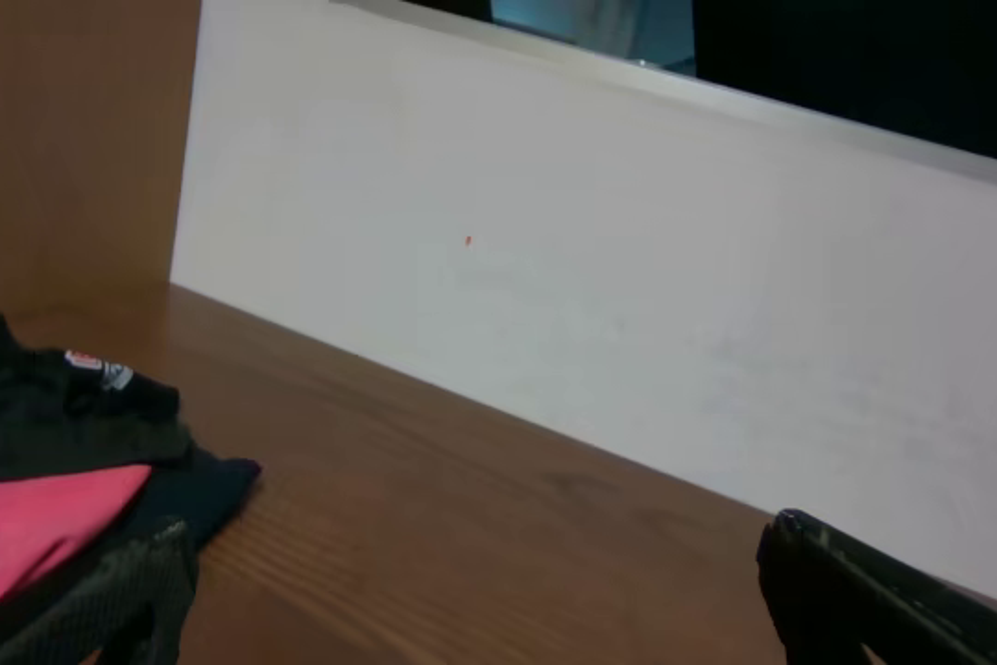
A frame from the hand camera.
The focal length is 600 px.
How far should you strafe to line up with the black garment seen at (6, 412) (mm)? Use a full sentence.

The lateral shift required before the jaws line up with the black garment seen at (6, 412) is 306 mm to the left.

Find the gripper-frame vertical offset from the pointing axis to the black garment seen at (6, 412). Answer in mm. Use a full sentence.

The gripper's vertical error to the black garment seen at (6, 412), expressed in its own frame, is 142 mm down.

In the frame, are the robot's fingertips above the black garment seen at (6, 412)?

No.

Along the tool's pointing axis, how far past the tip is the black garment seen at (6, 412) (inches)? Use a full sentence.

Moving straight along its axis, the tool tip reaches the level of the black garment seen at (6, 412) after 9.8 in.

